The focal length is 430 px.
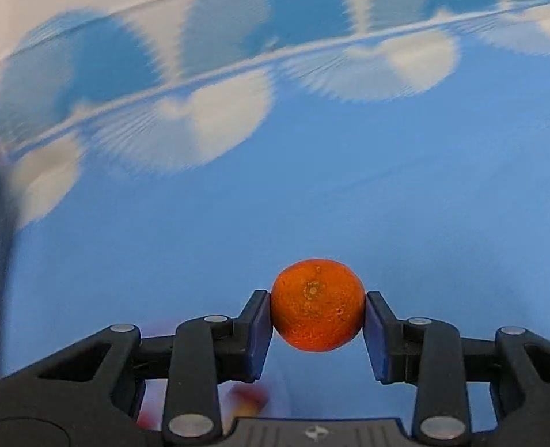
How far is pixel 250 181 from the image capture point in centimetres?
51.3

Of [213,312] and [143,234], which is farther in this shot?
[143,234]

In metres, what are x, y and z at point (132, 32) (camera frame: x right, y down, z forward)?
(-0.212, -0.270, 0.552)

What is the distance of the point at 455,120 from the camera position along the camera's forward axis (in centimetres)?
50.2

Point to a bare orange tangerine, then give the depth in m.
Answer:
[318, 305], 0.134 m

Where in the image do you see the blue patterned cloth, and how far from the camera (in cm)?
[390,187], 46.4 cm

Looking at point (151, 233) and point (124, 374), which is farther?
point (151, 233)

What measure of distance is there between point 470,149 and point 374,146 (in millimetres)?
118

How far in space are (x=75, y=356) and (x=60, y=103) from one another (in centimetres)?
60.1

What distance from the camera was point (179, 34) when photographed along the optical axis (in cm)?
57.3

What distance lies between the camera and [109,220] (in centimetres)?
52.5

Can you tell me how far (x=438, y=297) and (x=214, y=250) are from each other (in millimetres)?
238

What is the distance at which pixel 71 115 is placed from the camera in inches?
23.31

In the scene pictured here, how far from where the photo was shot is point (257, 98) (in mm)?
604

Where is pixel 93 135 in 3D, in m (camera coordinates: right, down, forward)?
(-0.283, -0.131, 0.611)

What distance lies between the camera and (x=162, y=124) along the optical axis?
0.608 m

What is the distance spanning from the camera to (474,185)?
440mm

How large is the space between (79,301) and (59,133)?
28.8 centimetres
